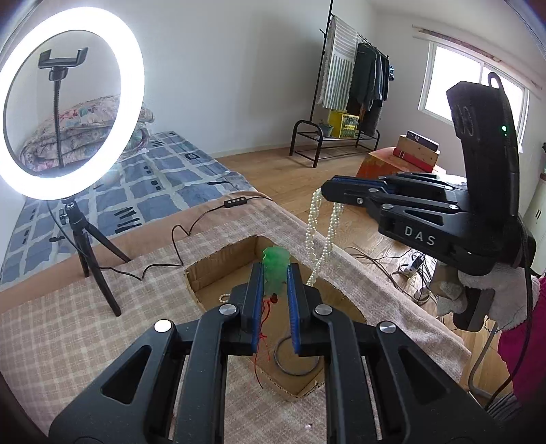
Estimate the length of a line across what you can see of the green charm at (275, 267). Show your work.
True span ≈ 2.9 cm
Opposite edges: (275, 246), (277, 295)
Apparent span = √((277 - 275)² + (295 - 246)²) = 49 px
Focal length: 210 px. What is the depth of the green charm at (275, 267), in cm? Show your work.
Depth = focal length · true span / apparent span = 210 · 2.9 / 49 = 12.4 cm
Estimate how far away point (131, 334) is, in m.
0.24
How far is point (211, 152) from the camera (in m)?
1.69
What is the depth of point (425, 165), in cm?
143.8
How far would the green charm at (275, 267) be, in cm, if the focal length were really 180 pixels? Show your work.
Depth = focal length · true span / apparent span = 180 · 2.9 / 49 = 10.7 cm
